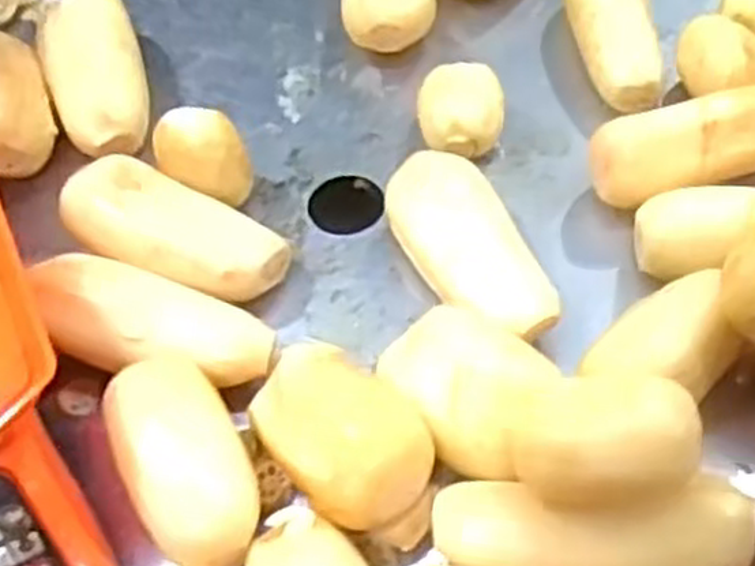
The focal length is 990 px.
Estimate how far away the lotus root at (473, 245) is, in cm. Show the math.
Endpoints: (410, 155), (530, 340)
Actual size ≈ 15.5 cm
Size in the image = √((530 - 410)² + (340 - 155)²) = 221 px
Distance = focal length · actual size / size in the image = 990 · 15.5 / 221 = 69.4 cm
